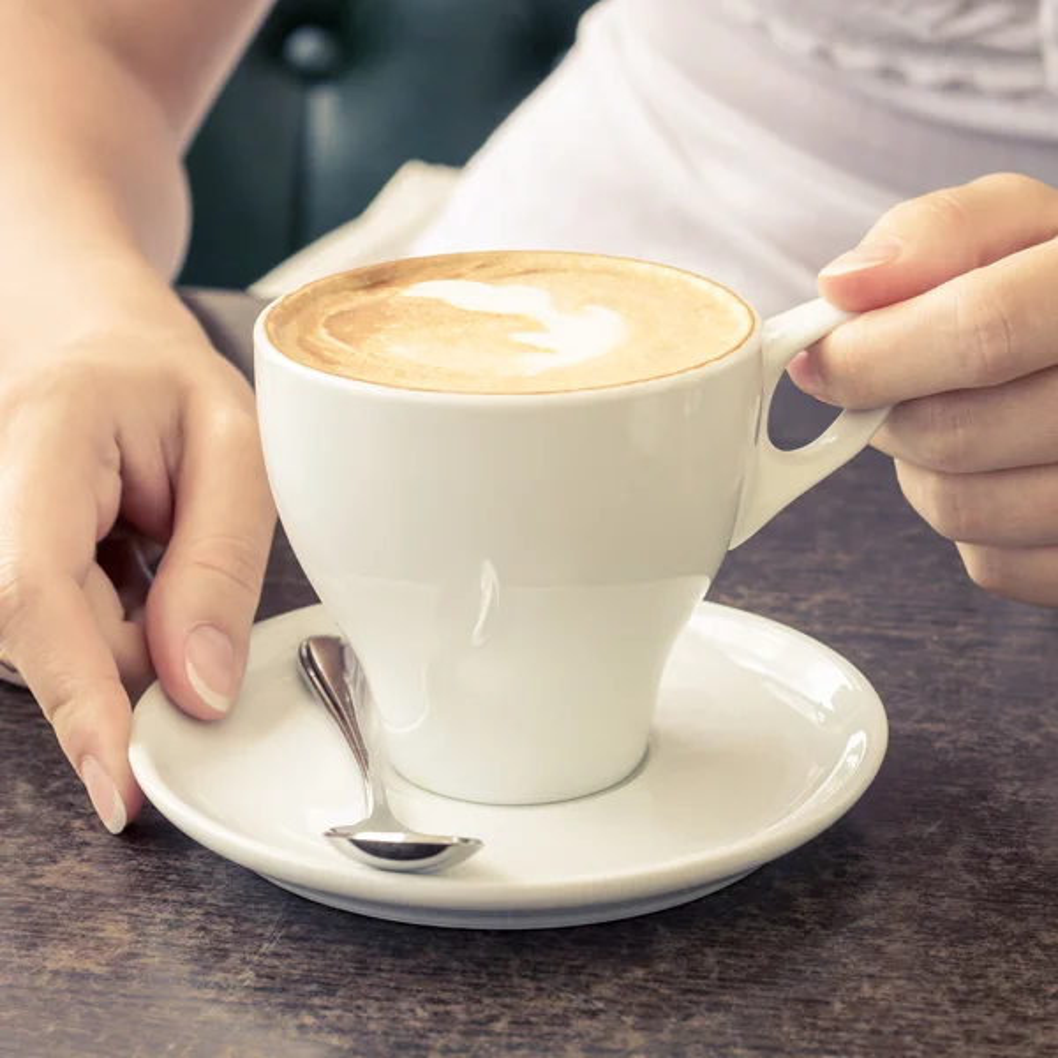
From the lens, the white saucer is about 0.415 metres away.
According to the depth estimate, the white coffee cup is 0.409 metres from the camera.
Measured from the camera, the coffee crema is 0.453 metres away.
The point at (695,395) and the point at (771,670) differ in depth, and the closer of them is the point at (695,395).
